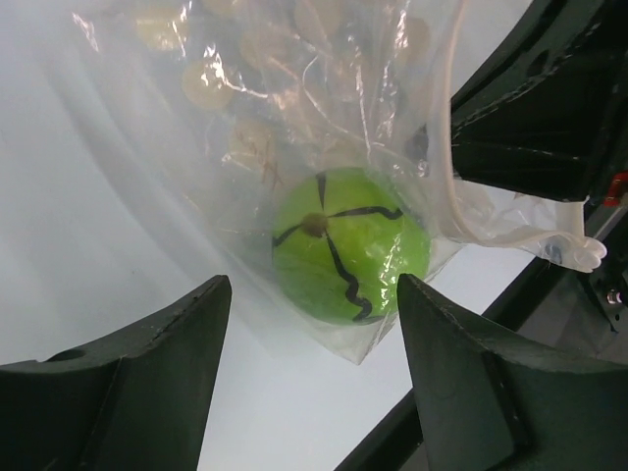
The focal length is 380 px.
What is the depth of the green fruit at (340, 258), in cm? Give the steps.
Physical size ≈ 6.8 cm
Endpoints: (300, 309), (392, 193)
Size in pixels = √((392 − 300)² + (309 − 193)²) = 148 px
Distance from the camera = focal length × physical size ÷ size in pixels = 380 × 6.8 ÷ 148 = 17.5 cm
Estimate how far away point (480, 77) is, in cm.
15.2
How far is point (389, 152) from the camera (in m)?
0.238
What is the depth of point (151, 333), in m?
0.087
